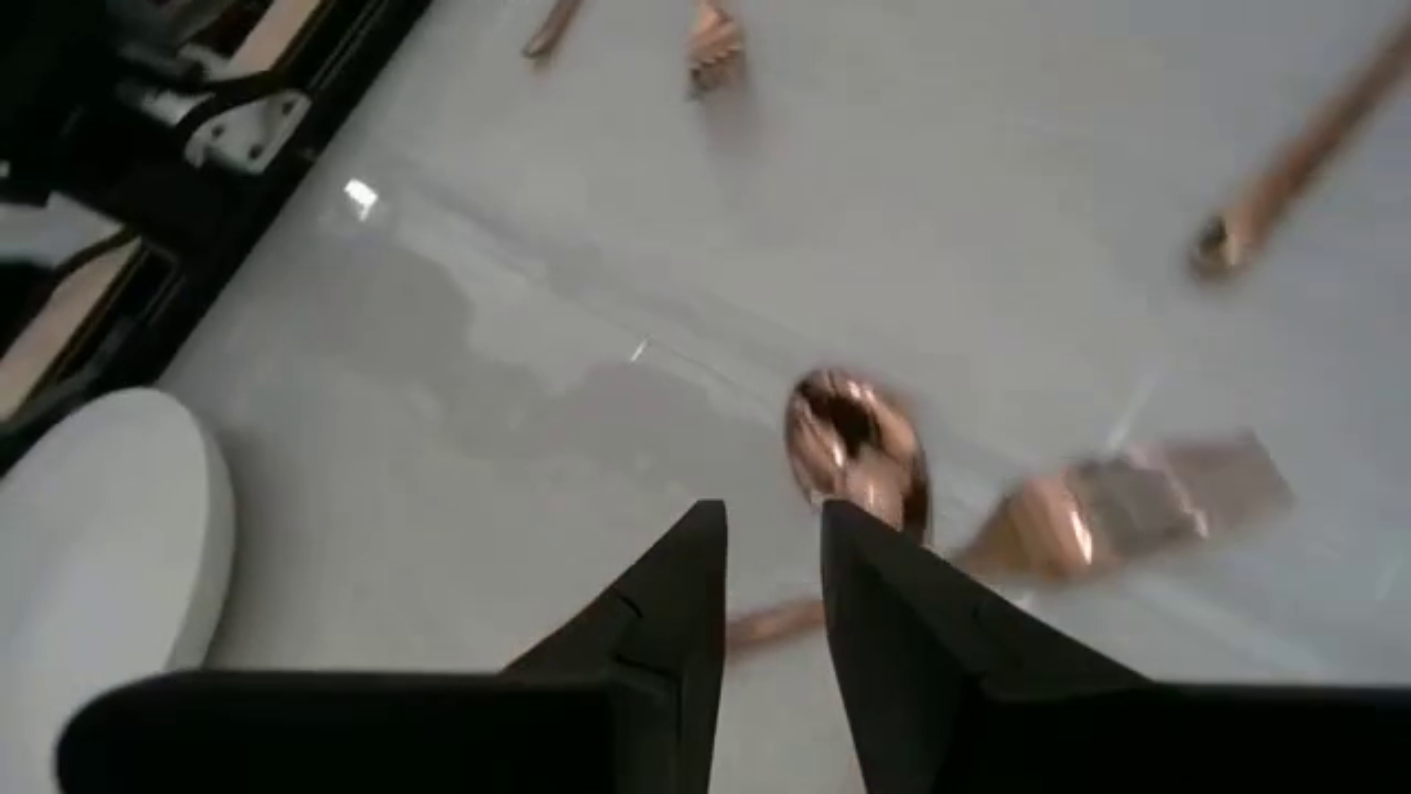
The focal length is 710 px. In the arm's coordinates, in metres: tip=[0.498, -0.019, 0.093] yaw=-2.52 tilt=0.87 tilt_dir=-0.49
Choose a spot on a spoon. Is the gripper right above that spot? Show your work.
Spoon: pixel (856, 448)
Spot straight below the gripper: (914, 591)
Offset right in the picture: about -0.009 m
Offset up in the picture: about 0.036 m
Picture right, in the arm's axes = (cos(yaw), sin(yaw)) = (cos(-2.52), sin(-2.52)) = (-0.813, -0.582)
Picture up, in the arm's axes = (-sin(yaw), cos(yaw)) = (0.582, -0.813)
Move = offset right * picture right + offset up * picture up = -0.009 * (-0.813, -0.582) + 0.036 * (0.582, -0.813) = (0.028, -0.024) m
Target = tip + move = (0.498, -0.019) + (0.028, -0.024) = (0.526, -0.043) m
Length of the move = sqrt(0.028^2 + (-0.024)^2) = 0.037 m
Lined up (within 0.02 m)? 0.037 >= 0.02, so no
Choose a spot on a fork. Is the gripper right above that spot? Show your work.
Fork: pixel (1147, 497)
Spot straight below the gripper: (914, 591)
Offset right in the picture: about 0.055 m
Offset up in the picture: about 0.016 m
Picture right, in the arm's axes = (cos(yaw), sin(yaw)) = (cos(-2.52), sin(-2.52)) = (-0.813, -0.582)
Picture up, in the arm's axes = (-sin(yaw), cos(yaw)) = (0.582, -0.813)
Move = offset right * picture right + offset up * picture up = 0.055 * (-0.813, -0.582) + 0.016 * (0.582, -0.813) = (-0.035, -0.045) m
Target = tip + move = (0.498, -0.019) + (-0.035, -0.045) = (0.463, -0.064) m
Length of the move = sqrt((-0.035)^2 + (-0.045)^2) = 0.057 m
Lined up (within 0.02 m)? 0.057 >= 0.02, so no
